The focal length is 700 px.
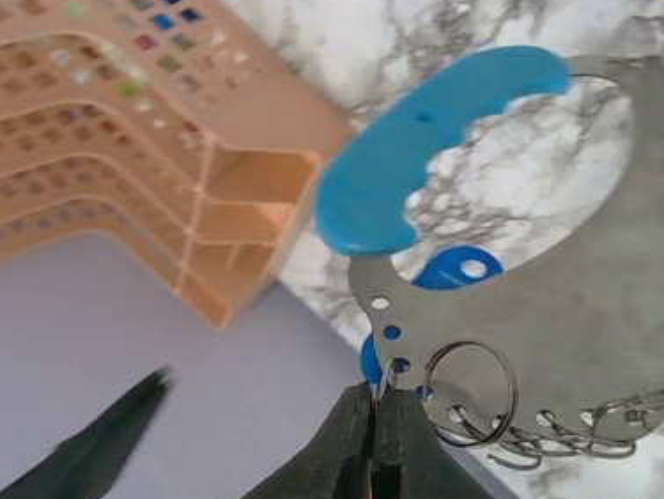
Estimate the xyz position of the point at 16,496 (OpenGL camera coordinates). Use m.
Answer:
(-0.079, -0.063, -0.180)

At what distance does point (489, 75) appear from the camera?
21.4 cm

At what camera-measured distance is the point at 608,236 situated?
0.187 metres

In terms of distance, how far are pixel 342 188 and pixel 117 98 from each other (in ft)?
1.441

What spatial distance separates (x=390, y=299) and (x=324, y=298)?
0.593m

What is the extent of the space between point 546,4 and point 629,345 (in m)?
0.250

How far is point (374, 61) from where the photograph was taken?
0.479 metres

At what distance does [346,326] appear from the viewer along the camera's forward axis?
774mm

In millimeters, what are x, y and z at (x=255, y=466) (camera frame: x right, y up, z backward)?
(-83, -238, -758)

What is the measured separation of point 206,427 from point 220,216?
0.822 ft

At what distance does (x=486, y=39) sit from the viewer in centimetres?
40.6

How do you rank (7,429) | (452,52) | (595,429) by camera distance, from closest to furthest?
(595,429)
(452,52)
(7,429)

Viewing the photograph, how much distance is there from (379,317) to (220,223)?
49.5 cm

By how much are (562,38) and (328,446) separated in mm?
325

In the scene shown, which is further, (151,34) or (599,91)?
(151,34)

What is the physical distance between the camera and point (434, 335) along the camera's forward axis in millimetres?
168

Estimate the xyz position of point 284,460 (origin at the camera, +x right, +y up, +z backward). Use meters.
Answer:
(-0.053, -0.235, -0.768)

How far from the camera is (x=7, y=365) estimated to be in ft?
2.436

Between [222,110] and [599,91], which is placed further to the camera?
[222,110]

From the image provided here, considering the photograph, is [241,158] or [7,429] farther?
[7,429]

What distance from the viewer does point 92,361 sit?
76.3 centimetres

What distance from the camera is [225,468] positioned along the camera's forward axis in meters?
0.751

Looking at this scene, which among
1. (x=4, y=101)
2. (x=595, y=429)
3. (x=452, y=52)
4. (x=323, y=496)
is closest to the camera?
(x=323, y=496)
